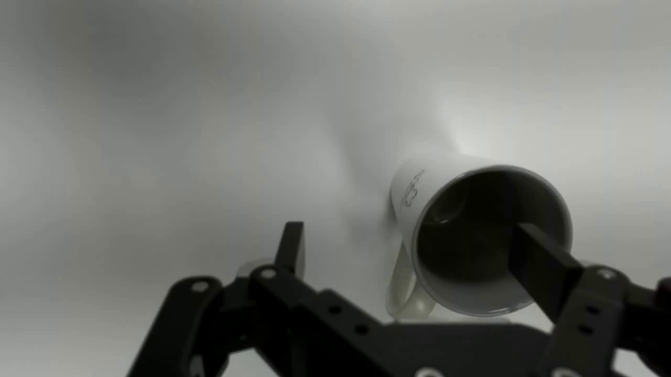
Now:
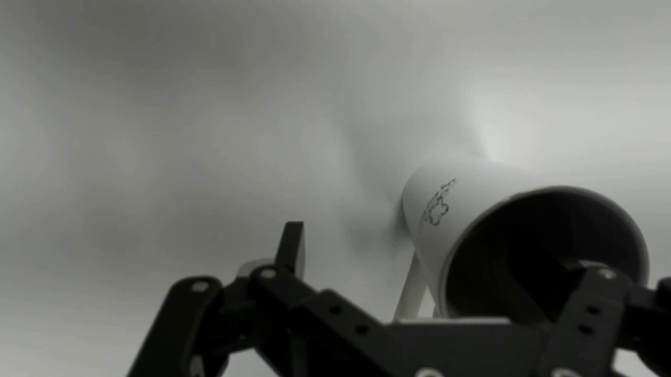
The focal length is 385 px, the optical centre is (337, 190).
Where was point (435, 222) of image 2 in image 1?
[408, 204]
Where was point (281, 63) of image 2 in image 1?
[277, 87]
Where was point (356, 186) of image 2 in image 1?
[350, 186]
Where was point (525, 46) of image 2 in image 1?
[483, 56]
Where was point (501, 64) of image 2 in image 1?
[465, 72]
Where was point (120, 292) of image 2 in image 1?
[154, 295]
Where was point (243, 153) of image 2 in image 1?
[251, 165]
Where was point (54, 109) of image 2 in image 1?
[90, 141]
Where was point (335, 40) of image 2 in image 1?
[321, 64]
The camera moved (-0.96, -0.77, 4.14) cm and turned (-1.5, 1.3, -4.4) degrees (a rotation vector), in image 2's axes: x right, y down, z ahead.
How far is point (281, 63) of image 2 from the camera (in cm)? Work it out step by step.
Same point in image 1: (277, 87)
Lens distortion: small
Corrected for the turn = (277, 87) rotated by (1.5, -1.3, 4.4) degrees = (276, 71)
Shift in y = 71 - 63 = 8 px, too small to triangulate
Depth by eye ~ 24.6 cm
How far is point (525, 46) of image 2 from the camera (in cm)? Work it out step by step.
Same point in image 1: (483, 56)
Lens distortion: small
Corrected for the turn = (483, 56) rotated by (1.5, -1.3, 4.4) degrees = (485, 57)
Shift in x = 485 - 525 = -40 px
Pixels from centre = 485 - 337 = 148 px
Depth = (focal length * move right - pixels from centre * move ahead) / shift = (385 * (-0.96) - 148 * 4.14) / (-40) = (-369.6 - 612.72) / (-40) = -982.32 / (-40) = 24.6 cm
